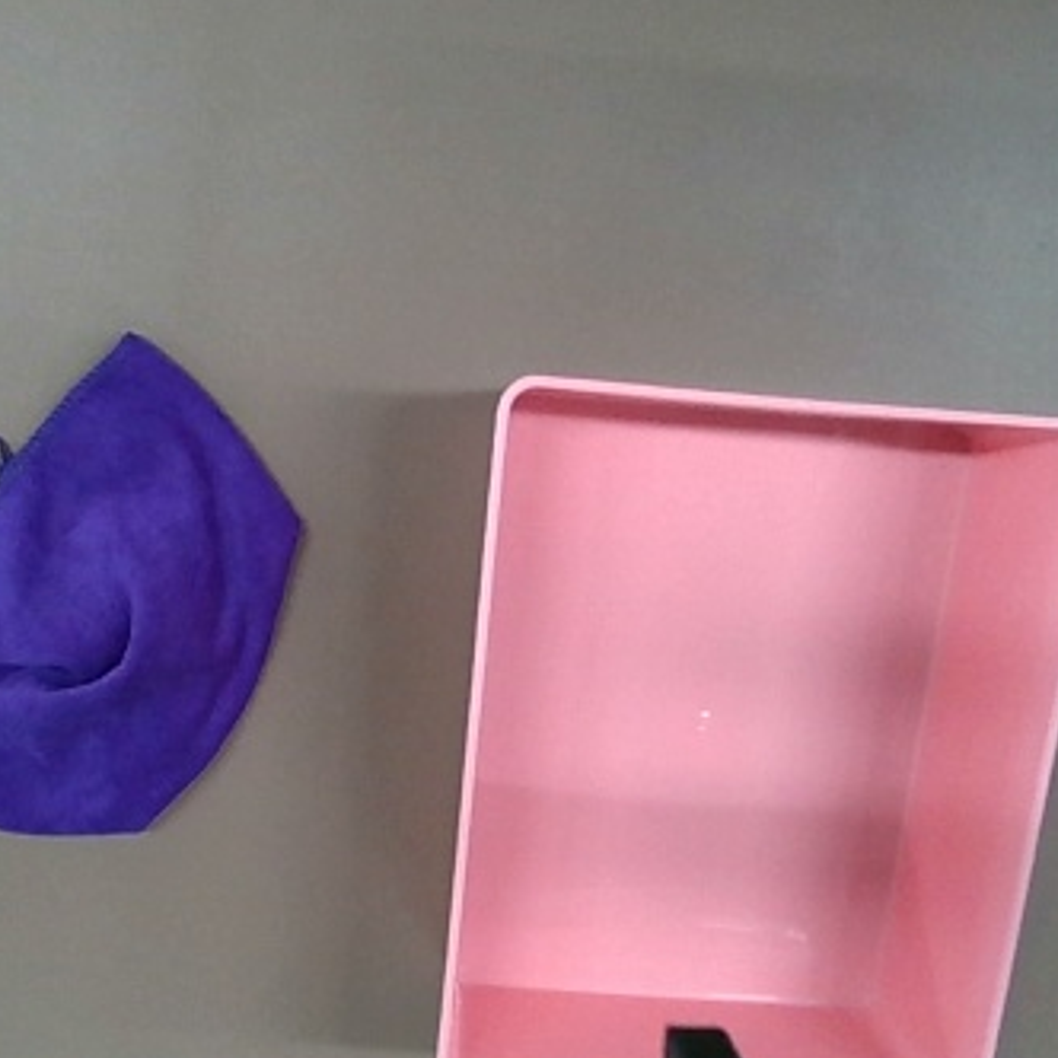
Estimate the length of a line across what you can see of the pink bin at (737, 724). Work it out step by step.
Real size ~ 25.1 cm
Edge pixels: (469, 741), (1044, 795)
Size in the image = sqrt((1044 - 469)**2 + (795 - 741)**2) = 578 px
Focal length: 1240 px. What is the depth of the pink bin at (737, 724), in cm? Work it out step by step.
Depth = focal length * real size / size in the image = 1240 * 25.1 / 578 = 53.8 cm
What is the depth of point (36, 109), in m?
0.54
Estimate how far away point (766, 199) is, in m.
0.55
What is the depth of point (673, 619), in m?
0.58
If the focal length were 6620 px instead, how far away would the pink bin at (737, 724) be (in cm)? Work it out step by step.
Depth = focal length * real size / size in the image = 6620 * 25.1 / 578 = 287.5 cm
